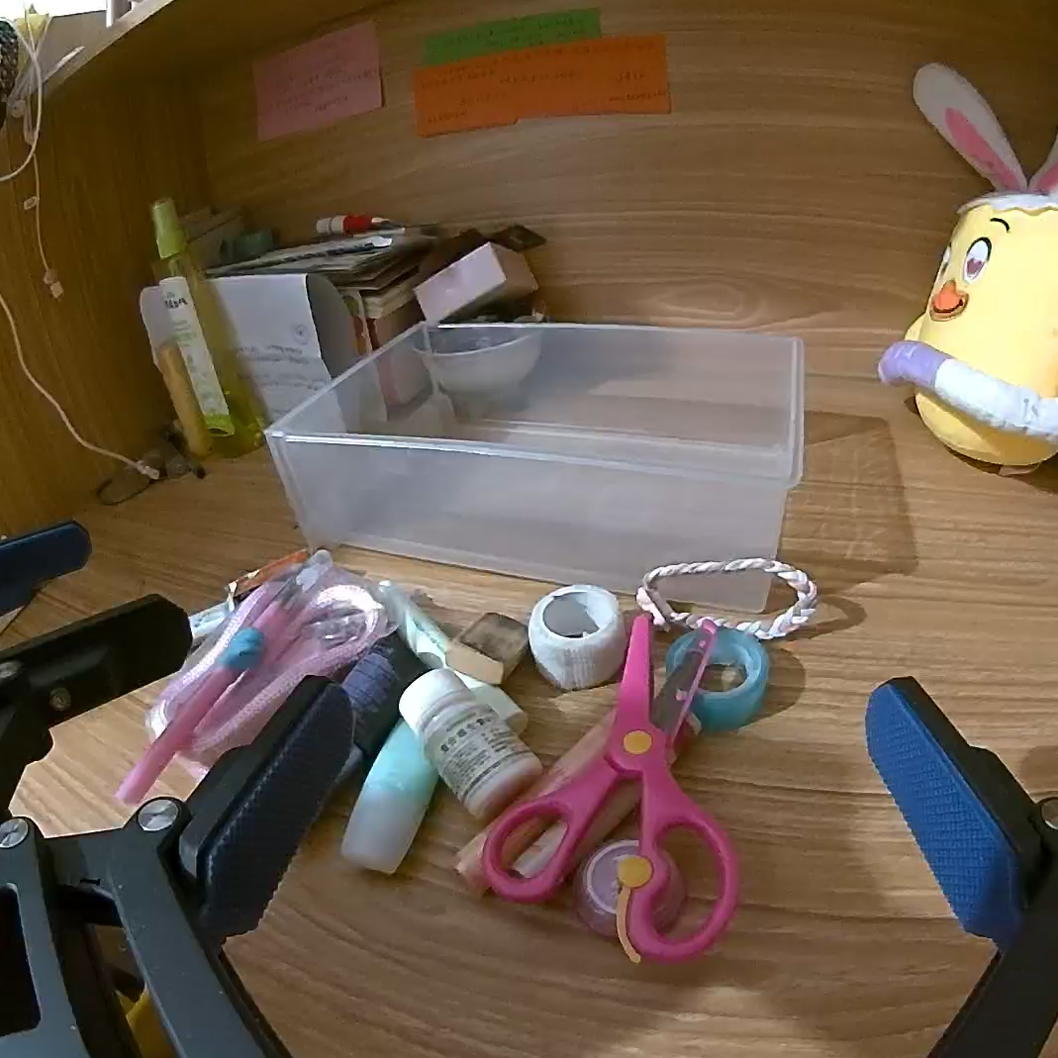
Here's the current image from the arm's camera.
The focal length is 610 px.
Is the breadth of the white tape roll at (577, 626) smaller than 0.8 in?
nope

How far is the yellow chick plush at (1006, 354) located from the white tape roll at (577, 626)? Roughly is fine.
11 in

